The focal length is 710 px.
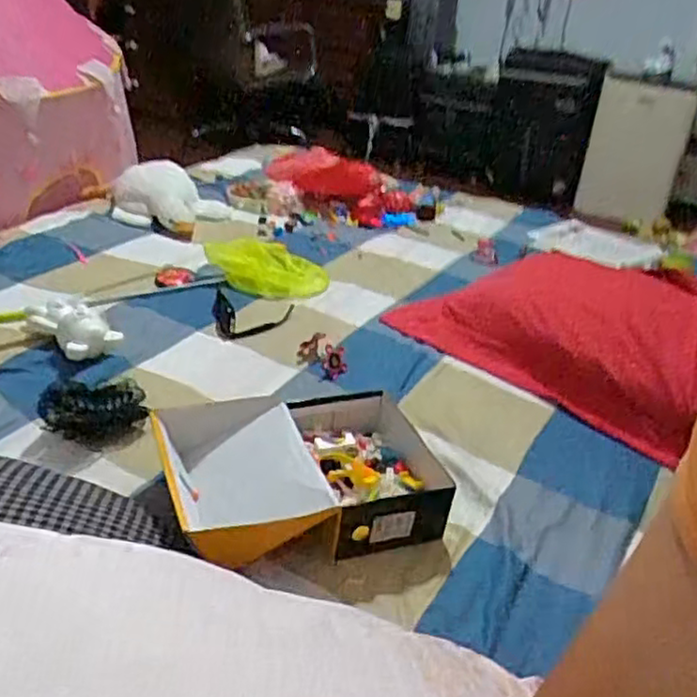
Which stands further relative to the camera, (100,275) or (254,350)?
(100,275)

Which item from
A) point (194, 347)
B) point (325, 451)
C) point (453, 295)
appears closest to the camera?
point (325, 451)

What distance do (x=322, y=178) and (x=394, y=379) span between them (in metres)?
0.717

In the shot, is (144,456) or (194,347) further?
(194,347)

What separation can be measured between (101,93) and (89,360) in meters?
0.812

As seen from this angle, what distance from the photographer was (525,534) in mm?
809

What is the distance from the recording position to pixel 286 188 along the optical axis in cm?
161.8

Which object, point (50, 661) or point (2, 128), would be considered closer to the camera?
point (50, 661)

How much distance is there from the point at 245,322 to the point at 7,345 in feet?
1.152

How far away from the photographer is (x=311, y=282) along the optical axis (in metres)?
1.309

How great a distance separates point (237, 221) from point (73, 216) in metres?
0.335

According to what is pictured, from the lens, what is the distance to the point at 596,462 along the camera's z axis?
0.924 meters

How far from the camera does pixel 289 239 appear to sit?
1.430 meters

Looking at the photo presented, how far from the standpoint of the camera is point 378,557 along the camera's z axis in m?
0.761

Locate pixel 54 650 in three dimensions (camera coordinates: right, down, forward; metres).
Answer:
(-0.164, 0.168, 0.393)

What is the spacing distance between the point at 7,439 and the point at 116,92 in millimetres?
1054

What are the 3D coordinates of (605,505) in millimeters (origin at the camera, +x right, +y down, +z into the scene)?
(312, 191, 858)

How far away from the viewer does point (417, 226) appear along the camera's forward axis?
1.622 m

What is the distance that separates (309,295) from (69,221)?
0.531 meters

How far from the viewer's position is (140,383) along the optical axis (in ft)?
3.064

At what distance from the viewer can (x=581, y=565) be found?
2.540 ft

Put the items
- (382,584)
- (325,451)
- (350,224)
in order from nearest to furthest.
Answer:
(382,584)
(325,451)
(350,224)

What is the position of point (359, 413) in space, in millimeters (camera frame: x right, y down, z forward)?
(14, 82, 890)
